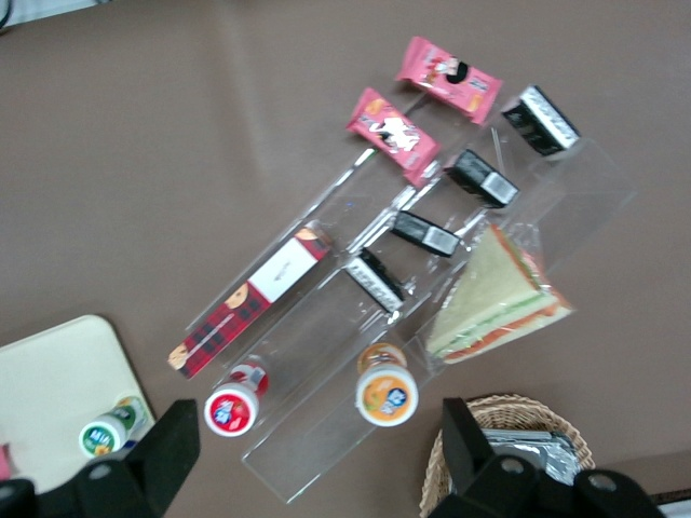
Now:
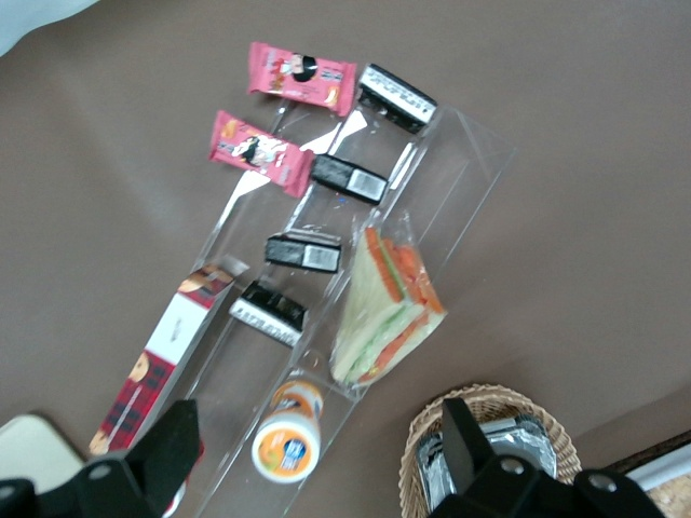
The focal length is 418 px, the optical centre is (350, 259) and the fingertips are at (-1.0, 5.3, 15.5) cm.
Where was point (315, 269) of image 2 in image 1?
[432, 249]
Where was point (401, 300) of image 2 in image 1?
[538, 289]
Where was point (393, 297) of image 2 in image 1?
[531, 285]
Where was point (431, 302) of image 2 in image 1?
[559, 298]
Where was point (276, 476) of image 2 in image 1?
[372, 417]
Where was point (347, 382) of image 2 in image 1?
[437, 355]
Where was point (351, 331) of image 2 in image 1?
[469, 308]
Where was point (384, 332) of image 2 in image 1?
[507, 315]
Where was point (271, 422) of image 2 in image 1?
[382, 369]
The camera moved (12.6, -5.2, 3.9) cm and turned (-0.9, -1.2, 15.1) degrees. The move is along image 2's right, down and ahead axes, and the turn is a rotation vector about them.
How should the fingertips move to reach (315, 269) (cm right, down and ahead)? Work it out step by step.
Match in image 1: (432, 249)
Lens distortion: small
With the camera's turn undone = (432, 249) rotated by (0.9, 1.2, -15.1) degrees = (435, 220)
Disparity in x = 435 - 315 = 120 px
Pixels from centre = 435 - 350 = 85 px
Depth = (focal length · move right - pixels from centre · move ahead) / disparity = (418 · 12.6 - 85 · 3.9) / 120 = (5266.8 - 331.5) / 120 = 4935.3 / 120 = 41.1 cm
Right of the camera = (x - centre x) · depth / focal length = (315 - 350) · 41.1 / 418 = -3.4 cm
Down from the camera = (y - centre y) · depth / focal length = (269 - 259) · 41.1 / 418 = 1.0 cm
From the fingertips = (right, down, depth) - fingertips = (-3.4, 1.0, 41.1) - (-1.0, 5.3, 15.5) = (-2.4, -4.3, 25.6) cm
Between the fingers? no
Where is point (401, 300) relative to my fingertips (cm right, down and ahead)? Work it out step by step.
Match in image 1: (538, 289)
Lens distortion: small
With the camera's turn undone = (538, 289) rotated by (0.9, 1.2, -15.1) degrees = (549, 231)
Disparity in x = 549 - 401 = 148 px
Pixels from centre = 549 - 350 = 199 px
Depth = (focal length · move right - pixels from centre · move ahead) / disparity = (418 · 12.6 - 199 · 3.9) / 148 = (5266.8 - 776.1) / 148 = 4490.7 / 148 = 30.3 cm
Right of the camera = (x - centre x) · depth / focal length = (401 - 350) · 30.3 / 418 = 3.7 cm
Down from the camera = (y - centre y) · depth / focal length = (300 - 259) · 30.3 / 418 = 3.0 cm
From the fingertips = (right, down, depth) - fingertips = (3.7, 3.0, 30.3) - (-1.0, 5.3, 15.5) = (4.7, -2.3, 14.8) cm
Between the fingers? no
